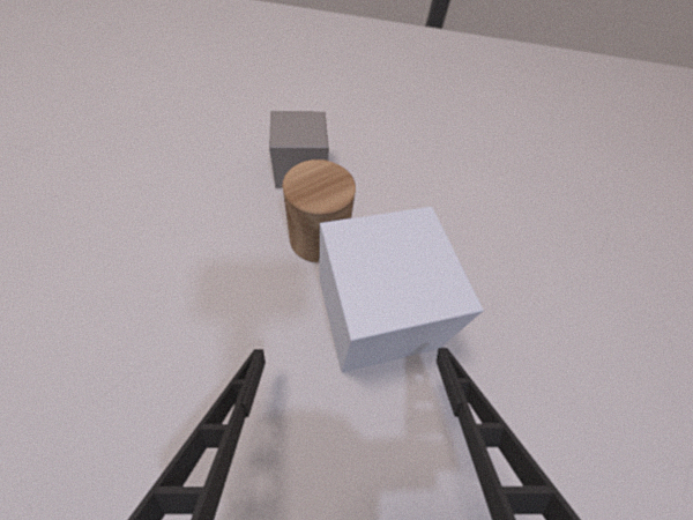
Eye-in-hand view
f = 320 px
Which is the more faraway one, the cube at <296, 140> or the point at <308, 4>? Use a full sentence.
Of the cube at <296, 140> and the point at <308, 4>, the one sitting further away is the point at <308, 4>.
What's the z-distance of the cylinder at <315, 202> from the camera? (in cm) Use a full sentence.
The camera's distance to the cylinder at <315, 202> comes out to 17.2 cm.
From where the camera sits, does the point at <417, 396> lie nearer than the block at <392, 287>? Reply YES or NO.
NO
